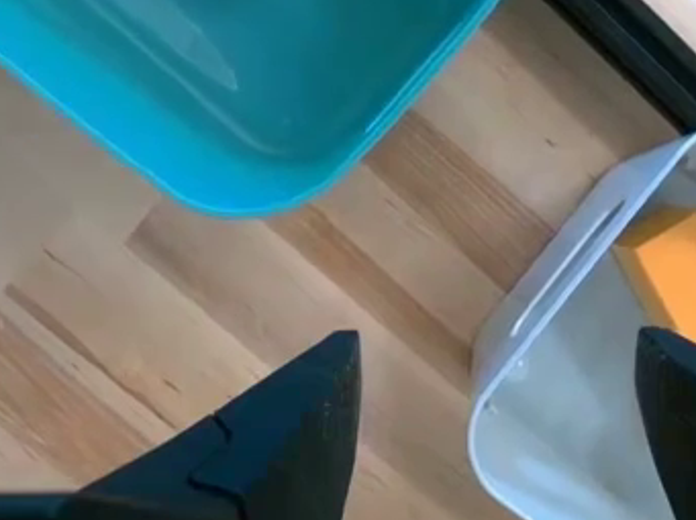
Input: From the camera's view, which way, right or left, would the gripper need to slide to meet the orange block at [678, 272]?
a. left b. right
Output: b
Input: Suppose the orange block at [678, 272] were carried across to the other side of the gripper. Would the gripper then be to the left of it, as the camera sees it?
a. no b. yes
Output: a
